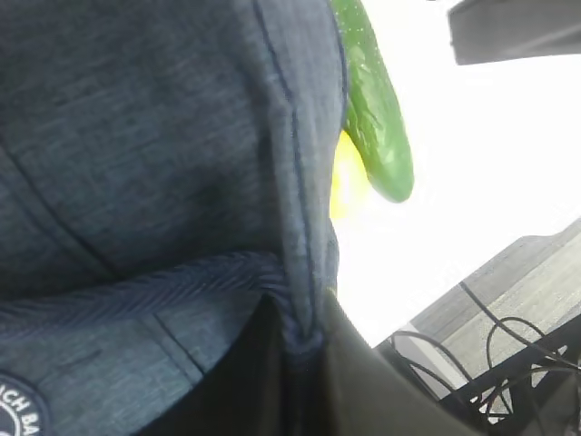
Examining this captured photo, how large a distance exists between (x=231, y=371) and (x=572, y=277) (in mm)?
1971

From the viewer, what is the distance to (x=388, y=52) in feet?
1.133

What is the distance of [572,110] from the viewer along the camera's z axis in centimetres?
43.8

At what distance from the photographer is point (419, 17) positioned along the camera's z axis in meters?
0.346

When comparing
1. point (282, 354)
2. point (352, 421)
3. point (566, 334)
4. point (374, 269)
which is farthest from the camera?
point (566, 334)

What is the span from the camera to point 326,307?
102 millimetres

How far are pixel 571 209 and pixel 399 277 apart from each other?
21.5cm

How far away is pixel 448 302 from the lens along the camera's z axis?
4.821 feet

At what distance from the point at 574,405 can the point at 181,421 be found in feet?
1.976

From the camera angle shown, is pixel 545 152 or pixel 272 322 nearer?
pixel 272 322

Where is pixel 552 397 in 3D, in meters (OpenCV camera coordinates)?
(0.297, 0.220, 0.511)

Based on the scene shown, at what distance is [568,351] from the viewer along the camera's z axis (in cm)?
50.2

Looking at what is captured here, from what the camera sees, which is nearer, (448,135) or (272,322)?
(272,322)

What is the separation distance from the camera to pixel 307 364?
0.092 metres

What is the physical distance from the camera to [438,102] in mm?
367

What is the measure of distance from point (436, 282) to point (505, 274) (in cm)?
135.3

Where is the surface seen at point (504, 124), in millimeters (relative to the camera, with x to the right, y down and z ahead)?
(190, -69, 400)

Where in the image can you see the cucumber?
(377, 136)
